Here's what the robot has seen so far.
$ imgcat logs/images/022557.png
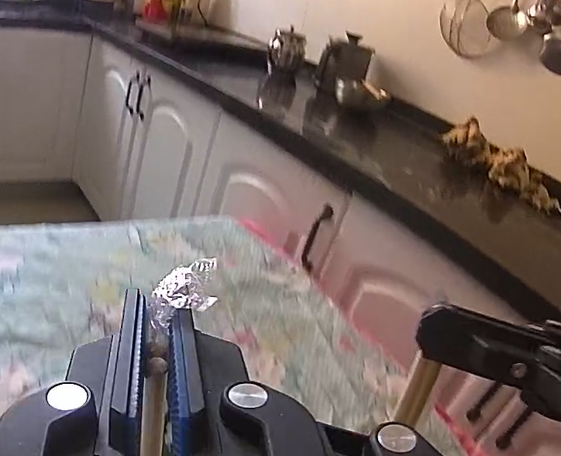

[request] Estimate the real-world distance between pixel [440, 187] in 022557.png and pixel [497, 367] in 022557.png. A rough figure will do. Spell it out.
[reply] sixty-six centimetres
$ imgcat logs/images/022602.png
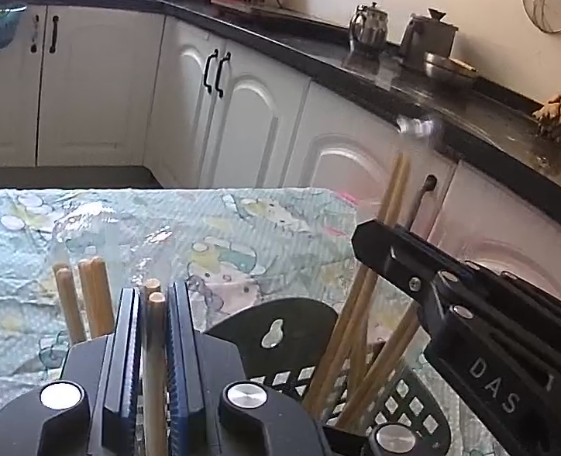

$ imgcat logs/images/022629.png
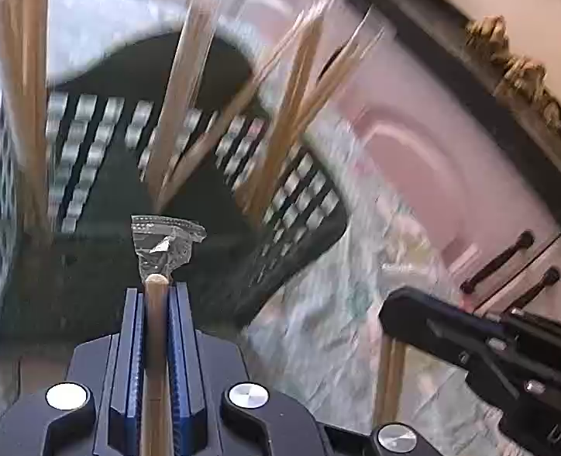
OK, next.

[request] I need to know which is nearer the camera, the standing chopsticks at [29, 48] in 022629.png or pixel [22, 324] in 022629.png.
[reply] the standing chopsticks at [29, 48] in 022629.png
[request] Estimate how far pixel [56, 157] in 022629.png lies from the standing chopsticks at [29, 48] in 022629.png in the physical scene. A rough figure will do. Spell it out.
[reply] eight centimetres
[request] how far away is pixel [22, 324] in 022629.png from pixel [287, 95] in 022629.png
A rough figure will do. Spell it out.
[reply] eighteen centimetres
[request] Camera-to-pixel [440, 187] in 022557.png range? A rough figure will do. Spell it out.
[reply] seventy-seven centimetres
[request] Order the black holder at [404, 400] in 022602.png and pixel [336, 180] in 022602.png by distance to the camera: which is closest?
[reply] the black holder at [404, 400] in 022602.png
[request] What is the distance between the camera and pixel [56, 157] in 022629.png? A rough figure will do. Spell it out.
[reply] twenty-two centimetres
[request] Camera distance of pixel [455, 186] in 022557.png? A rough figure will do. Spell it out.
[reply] eighty-one centimetres
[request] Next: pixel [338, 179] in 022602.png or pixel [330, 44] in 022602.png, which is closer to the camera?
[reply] pixel [338, 179] in 022602.png
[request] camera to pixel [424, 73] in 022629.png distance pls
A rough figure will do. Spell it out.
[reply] sixty-four centimetres
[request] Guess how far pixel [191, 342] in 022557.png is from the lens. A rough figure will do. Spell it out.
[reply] ten centimetres
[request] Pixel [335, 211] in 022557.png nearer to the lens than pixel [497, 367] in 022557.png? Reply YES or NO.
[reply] NO
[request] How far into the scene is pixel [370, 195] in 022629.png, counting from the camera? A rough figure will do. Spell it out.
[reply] fifty-five centimetres
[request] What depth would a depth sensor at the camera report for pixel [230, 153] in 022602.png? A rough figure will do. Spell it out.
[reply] one hundred twenty-five centimetres
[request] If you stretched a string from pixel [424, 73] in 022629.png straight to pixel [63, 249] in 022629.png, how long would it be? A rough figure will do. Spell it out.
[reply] sixty centimetres
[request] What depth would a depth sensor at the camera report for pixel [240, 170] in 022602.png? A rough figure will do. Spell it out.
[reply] one hundred twenty-one centimetres
